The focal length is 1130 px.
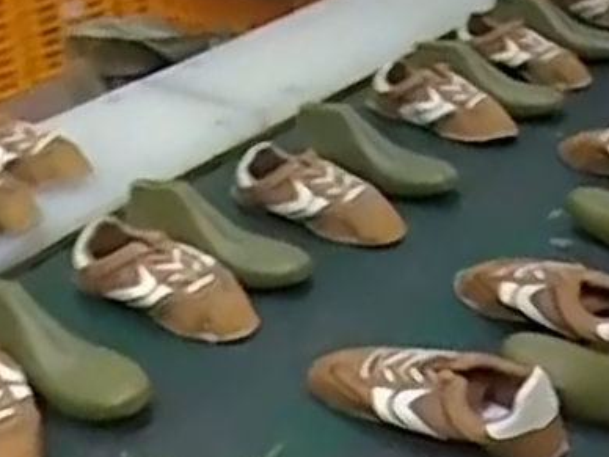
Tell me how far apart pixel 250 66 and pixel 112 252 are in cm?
77.5

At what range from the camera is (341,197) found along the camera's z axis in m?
1.332

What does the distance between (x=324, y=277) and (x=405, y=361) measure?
0.254 meters

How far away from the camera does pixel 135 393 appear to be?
3.362 ft

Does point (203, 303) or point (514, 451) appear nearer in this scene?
point (514, 451)

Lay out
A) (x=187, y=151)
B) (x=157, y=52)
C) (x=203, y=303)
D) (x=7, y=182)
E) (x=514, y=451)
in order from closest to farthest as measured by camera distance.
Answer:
(x=514, y=451) → (x=203, y=303) → (x=7, y=182) → (x=187, y=151) → (x=157, y=52)

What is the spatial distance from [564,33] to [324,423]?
99.5cm

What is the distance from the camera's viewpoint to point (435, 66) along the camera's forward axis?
1640mm

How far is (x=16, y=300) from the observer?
3.603 feet

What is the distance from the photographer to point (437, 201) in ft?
4.580

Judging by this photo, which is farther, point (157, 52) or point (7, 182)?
point (157, 52)

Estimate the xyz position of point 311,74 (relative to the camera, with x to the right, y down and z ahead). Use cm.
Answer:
(1.1, -25.5, 185.6)

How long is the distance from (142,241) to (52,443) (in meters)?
0.269

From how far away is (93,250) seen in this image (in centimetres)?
123.0

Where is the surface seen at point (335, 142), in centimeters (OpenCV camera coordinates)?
(3.9, -11.1, 144.6)

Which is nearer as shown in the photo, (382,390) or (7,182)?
(382,390)

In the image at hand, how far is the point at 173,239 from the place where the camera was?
1228mm

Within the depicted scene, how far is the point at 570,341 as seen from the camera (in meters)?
1.054

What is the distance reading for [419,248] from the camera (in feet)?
4.299

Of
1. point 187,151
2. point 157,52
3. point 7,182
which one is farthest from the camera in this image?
point 157,52

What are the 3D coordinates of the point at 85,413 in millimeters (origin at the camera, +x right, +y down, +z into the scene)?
(-195, 165, 1035)

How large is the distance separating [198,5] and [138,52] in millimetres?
243

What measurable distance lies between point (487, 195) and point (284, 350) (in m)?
0.398
